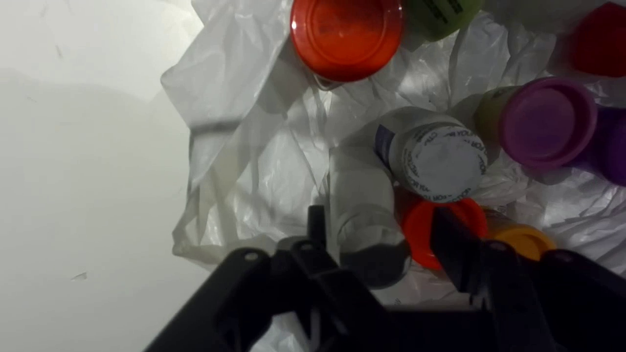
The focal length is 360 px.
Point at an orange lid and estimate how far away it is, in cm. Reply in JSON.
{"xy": [346, 31], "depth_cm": 13.5}
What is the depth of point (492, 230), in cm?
22.8
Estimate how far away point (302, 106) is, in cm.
21.5
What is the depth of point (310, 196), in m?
0.234
